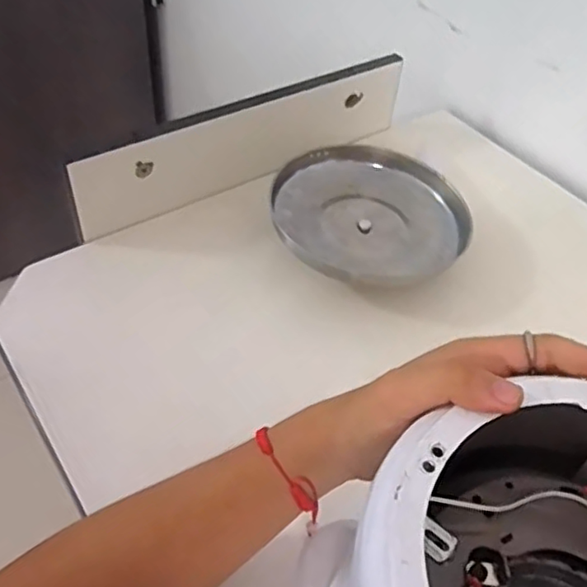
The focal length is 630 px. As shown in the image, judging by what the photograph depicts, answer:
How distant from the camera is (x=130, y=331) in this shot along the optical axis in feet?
1.819

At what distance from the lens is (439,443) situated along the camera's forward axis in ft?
0.938

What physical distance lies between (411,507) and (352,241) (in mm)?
365

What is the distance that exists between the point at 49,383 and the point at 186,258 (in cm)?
16.8

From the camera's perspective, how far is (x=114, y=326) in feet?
1.818

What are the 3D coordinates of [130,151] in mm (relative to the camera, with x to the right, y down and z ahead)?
(-147, -129, 570)

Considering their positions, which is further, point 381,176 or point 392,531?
point 381,176

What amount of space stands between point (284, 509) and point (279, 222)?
308 millimetres

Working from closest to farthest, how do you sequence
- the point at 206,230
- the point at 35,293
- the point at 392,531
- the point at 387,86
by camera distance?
the point at 392,531, the point at 35,293, the point at 206,230, the point at 387,86

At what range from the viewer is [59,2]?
3.968 feet

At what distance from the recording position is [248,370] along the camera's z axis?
550mm

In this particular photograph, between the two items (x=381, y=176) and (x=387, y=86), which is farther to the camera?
(x=387, y=86)

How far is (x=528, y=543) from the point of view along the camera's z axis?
1.068 feet

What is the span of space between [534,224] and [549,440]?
326 mm

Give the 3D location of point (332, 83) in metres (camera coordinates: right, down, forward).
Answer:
(0.041, -0.223, 0.671)

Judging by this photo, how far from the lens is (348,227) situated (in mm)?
611

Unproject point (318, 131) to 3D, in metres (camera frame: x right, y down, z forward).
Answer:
(0.028, -0.180, 0.702)

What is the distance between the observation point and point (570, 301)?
587mm

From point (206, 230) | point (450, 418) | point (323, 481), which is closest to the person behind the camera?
point (450, 418)

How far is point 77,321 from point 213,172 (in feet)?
0.662

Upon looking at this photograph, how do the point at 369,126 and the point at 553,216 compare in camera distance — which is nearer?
the point at 553,216

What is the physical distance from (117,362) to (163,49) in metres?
1.019

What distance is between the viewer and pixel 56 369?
0.528 metres
